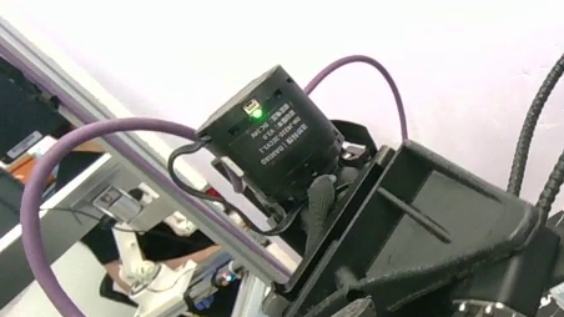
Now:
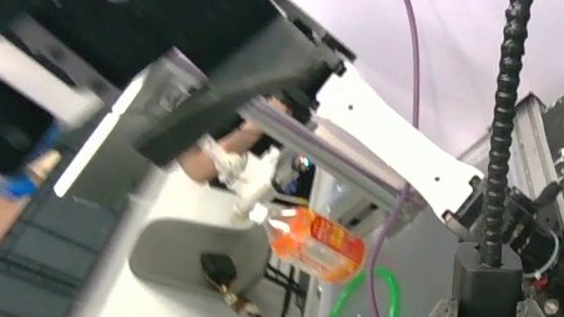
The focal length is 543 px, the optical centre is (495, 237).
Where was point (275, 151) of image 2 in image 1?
[191, 264]
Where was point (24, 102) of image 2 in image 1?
moved
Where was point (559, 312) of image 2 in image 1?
out of view
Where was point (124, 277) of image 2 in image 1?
out of view
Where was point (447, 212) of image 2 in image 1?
out of view
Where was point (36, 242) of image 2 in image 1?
out of view
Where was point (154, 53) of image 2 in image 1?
moved
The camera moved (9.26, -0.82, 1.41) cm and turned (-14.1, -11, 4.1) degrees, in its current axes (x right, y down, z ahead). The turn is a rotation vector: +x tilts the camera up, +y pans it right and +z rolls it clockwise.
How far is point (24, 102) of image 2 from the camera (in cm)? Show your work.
Match in image 1: it moved, so can't triangulate
Estimated depth ≈ 24.4 cm
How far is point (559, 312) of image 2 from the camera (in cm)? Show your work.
Match in image 1: out of view, so can't triangulate
Estimated depth ≈ 60.9 cm
